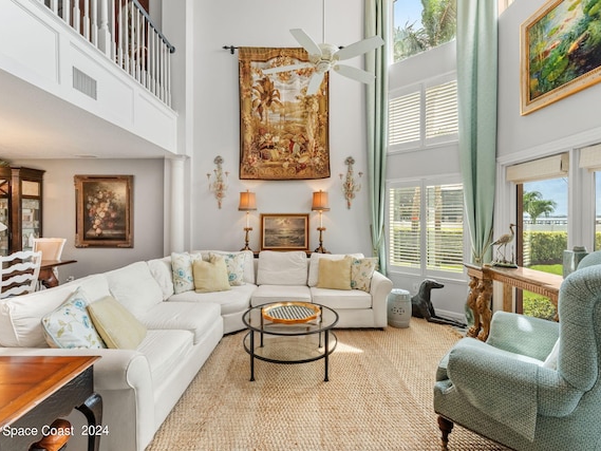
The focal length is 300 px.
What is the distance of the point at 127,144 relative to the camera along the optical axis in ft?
11.9

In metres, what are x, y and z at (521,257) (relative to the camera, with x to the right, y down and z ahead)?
(2.54, 0.36, 3.46)

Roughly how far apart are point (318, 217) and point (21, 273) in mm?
3720

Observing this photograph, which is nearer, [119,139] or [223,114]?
[119,139]

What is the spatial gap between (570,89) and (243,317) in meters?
3.47

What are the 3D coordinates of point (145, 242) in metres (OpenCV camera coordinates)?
(-2.42, 0.26, 4.63)

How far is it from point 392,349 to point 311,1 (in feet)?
16.6

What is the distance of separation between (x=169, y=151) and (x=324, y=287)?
9.31ft

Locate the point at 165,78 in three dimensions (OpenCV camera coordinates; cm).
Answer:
(-189, -205, 414)

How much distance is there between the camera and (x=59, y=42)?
2147 mm

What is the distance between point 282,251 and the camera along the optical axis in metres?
4.52

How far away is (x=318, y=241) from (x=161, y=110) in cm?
284

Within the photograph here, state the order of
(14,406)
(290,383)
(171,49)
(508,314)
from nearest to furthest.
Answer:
(14,406) < (508,314) < (290,383) < (171,49)

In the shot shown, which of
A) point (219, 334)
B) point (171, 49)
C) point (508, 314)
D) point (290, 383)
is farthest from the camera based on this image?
point (171, 49)

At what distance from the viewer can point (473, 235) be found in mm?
3730

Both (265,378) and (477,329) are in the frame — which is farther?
(477,329)

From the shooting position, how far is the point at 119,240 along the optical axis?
4586 millimetres

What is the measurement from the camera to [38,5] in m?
1.94

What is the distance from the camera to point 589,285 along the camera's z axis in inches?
45.4

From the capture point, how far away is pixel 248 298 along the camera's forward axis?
3534 millimetres

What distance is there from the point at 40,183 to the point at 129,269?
2996 millimetres

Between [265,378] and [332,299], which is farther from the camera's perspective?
[332,299]

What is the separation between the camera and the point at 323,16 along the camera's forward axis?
463 cm
